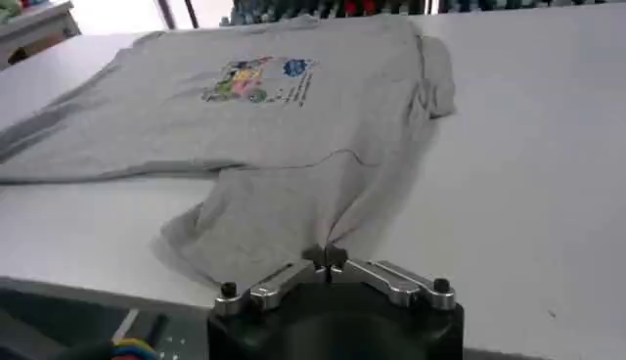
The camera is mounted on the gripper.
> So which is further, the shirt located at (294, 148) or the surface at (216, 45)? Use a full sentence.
Between the shirt located at (294, 148) and the surface at (216, 45), the greater distance from the camera belongs to the surface at (216, 45).
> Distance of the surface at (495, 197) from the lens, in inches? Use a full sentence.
The distance from the camera to the surface at (495, 197) is 10.6 in.
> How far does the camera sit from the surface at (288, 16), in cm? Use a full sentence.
The z-distance from the camera to the surface at (288, 16) is 142.1 cm.
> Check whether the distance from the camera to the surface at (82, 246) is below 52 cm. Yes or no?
Yes.
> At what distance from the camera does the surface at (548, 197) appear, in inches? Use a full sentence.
The camera sees the surface at (548, 197) at a depth of 10.3 in.
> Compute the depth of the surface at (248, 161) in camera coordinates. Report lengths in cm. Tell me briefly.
The surface at (248, 161) sits 33.5 cm from the camera.
